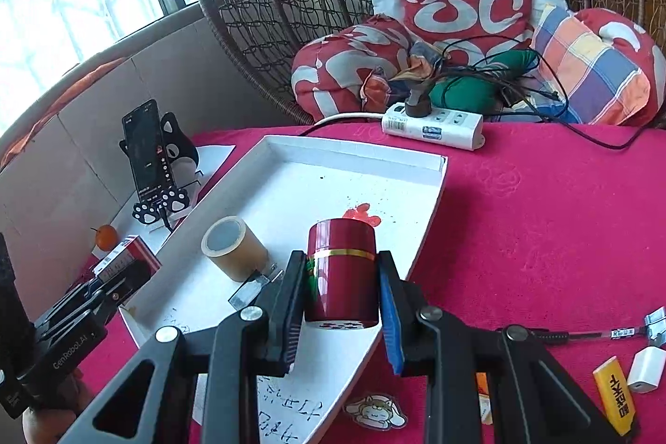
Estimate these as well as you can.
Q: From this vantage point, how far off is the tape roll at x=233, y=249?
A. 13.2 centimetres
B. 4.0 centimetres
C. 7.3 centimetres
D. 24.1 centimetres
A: D. 24.1 centimetres
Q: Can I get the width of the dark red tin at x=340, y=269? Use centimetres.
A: 2.3 centimetres.
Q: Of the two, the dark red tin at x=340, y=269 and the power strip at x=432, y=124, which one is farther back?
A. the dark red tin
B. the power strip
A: B. the power strip
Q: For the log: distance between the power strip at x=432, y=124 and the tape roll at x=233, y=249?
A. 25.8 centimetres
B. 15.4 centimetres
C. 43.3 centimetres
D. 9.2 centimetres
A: A. 25.8 centimetres
